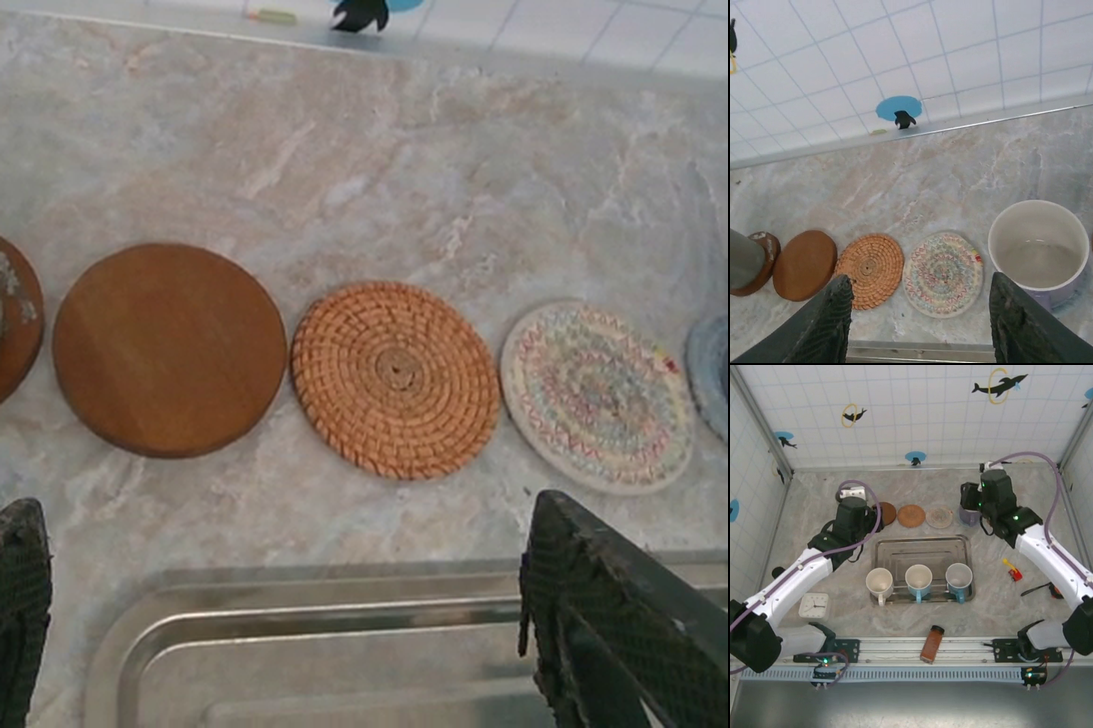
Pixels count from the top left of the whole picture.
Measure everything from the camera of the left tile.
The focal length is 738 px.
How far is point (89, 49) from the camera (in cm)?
45.6
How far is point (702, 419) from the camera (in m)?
0.392
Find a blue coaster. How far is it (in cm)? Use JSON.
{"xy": [711, 363], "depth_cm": 40.8}
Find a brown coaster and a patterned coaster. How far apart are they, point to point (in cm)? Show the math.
Brown coaster: at (3, 372), depth: about 32.1 cm
Patterned coaster: at (599, 396), depth: about 37.9 cm
Offset in the image plane: about 28.7 cm
Depth offset = 37.9 - 32.1 = 5.8 cm
Total distance = sqrt(offset in the image plane^2 + depth offset^2) = sqrt(28.7^2 + 5.8^2) = 29.3 cm
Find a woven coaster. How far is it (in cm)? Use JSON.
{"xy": [396, 376], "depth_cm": 36.4}
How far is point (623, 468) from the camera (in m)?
0.358
